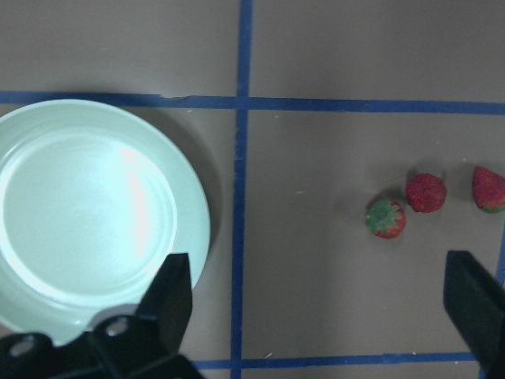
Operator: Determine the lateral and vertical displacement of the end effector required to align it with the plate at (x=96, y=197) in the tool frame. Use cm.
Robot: Move the gripper 16.7 centimeters to the left and 2.8 centimeters down.
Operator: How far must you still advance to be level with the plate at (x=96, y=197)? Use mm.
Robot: I'd say 172 millimeters.
